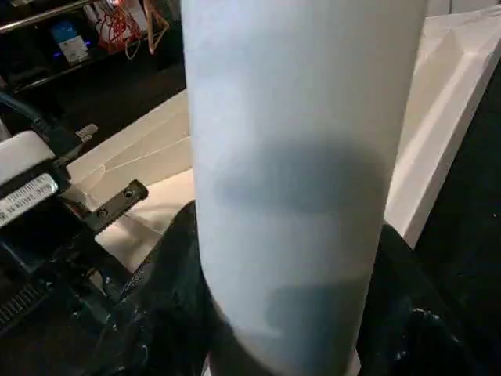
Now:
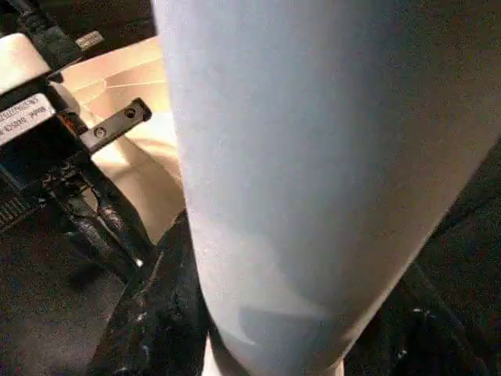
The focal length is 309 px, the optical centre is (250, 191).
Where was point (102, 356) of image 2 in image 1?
on the gripper
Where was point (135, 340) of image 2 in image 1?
on the gripper
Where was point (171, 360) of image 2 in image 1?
on the gripper
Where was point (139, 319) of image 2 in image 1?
on the gripper
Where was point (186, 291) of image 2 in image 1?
on the gripper
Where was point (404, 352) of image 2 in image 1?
on the gripper
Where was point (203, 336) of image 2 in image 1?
on the gripper
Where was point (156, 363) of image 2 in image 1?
on the gripper
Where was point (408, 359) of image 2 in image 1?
on the gripper
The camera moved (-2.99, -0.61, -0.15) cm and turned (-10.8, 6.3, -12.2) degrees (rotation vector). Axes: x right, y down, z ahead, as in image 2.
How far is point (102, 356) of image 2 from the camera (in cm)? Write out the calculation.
Same point in image 1: it moves with the camera, so can't triangulate
Estimated depth ≈ 6.1 cm
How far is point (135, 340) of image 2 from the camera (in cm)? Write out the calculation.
Same point in image 1: it moves with the camera, so can't triangulate
Estimated depth ≈ 6.2 cm
